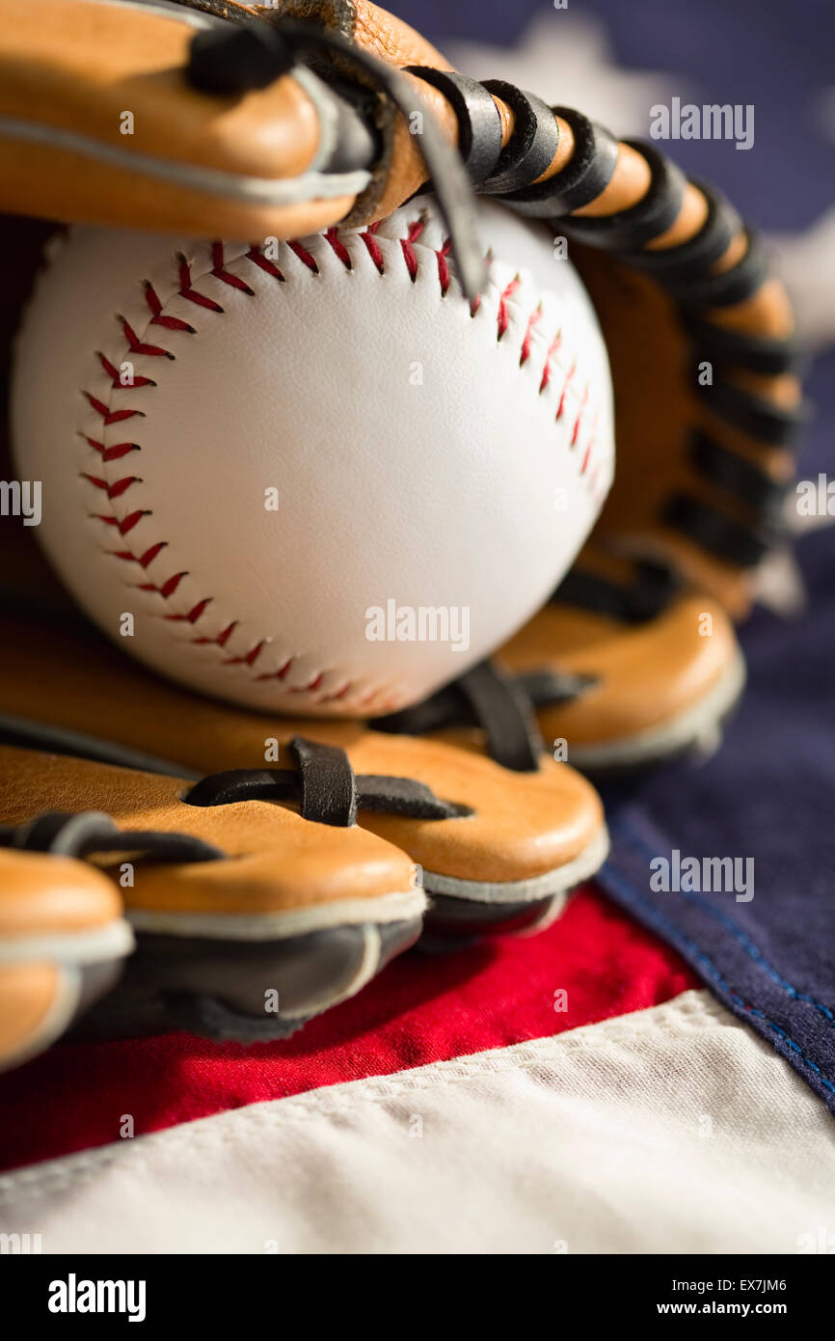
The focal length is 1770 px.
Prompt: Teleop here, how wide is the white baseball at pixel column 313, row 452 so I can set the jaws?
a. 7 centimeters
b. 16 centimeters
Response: a

